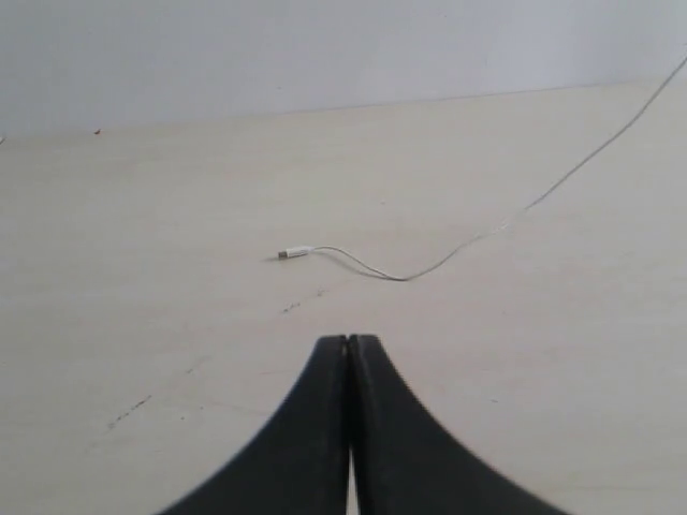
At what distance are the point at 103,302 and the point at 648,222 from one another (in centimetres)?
43.5

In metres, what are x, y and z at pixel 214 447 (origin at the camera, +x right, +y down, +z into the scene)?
(-0.071, 0.120, 0.298)

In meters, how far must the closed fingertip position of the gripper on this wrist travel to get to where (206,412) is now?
0.23

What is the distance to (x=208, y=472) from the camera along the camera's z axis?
28.6cm

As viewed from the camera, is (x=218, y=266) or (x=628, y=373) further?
(x=218, y=266)

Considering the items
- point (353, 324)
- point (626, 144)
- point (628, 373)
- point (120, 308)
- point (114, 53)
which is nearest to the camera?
point (628, 373)

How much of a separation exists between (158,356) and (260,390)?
78 mm

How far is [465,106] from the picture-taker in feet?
2.12

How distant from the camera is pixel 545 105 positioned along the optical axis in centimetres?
63.3

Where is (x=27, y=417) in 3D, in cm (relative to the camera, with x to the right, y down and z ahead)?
(-19.0, 11.1, 32.2)

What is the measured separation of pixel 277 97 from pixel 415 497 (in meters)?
0.63

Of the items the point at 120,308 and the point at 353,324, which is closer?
the point at 353,324

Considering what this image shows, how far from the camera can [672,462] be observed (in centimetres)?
27.2

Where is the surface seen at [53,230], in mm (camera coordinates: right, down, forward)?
(-262, -3, 484)

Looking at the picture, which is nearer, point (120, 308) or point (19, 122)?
point (120, 308)

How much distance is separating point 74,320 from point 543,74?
58.6 centimetres

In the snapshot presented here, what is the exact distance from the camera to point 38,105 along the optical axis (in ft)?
2.09

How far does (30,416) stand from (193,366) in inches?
3.85

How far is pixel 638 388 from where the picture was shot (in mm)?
308

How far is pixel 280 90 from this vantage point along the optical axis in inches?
25.56

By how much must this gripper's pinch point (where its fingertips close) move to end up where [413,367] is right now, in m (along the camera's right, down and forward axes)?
(0.044, 0.052, 0.212)

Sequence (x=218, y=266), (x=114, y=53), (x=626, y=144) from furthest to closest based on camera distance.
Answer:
1. (x=114, y=53)
2. (x=626, y=144)
3. (x=218, y=266)

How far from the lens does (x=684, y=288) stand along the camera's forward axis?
0.37 meters

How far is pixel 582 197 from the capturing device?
469 mm

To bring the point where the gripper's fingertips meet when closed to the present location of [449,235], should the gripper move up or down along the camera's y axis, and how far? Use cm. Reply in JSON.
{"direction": "up", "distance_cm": 3.0}

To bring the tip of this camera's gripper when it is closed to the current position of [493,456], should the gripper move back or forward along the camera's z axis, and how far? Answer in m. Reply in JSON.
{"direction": "forward", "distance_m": 0.162}

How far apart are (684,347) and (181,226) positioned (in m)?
0.39
